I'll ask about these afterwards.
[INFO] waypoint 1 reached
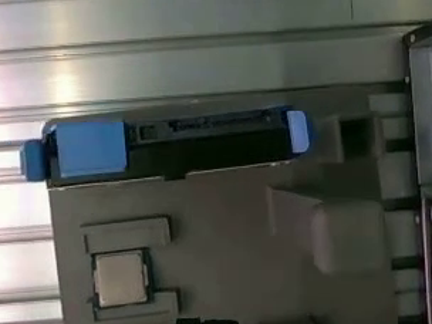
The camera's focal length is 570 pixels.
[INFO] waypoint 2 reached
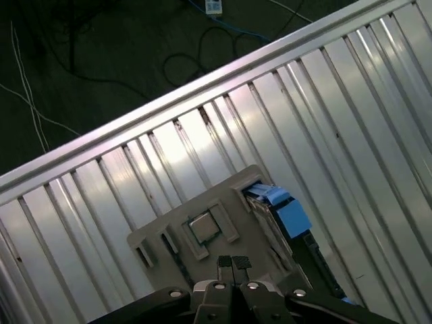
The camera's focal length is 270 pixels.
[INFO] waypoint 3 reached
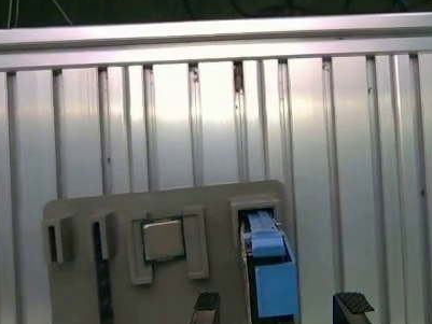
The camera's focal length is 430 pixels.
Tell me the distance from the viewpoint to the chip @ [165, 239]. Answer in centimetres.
I'd say 36.5 cm.
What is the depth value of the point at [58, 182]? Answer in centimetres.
I'd estimate 39.0 cm.
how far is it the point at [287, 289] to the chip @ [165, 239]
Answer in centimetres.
~16.6 cm
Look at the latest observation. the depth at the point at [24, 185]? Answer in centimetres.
It's 38.8 cm away.
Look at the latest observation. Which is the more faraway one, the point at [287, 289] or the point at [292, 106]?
The point at [292, 106] is deeper.
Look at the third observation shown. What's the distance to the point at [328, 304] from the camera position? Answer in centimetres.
Maybe 37.6 cm.
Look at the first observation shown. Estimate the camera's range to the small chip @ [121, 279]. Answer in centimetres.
About 35.9 cm from the camera.
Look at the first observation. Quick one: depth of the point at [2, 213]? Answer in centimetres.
About 36.7 cm.
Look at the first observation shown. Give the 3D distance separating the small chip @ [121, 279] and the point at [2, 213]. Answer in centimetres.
About 9.1 cm apart.
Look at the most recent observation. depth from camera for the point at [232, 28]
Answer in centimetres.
Somewhere near 37.7 cm.
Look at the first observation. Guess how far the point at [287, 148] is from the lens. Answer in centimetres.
The depth is 22.7 cm.
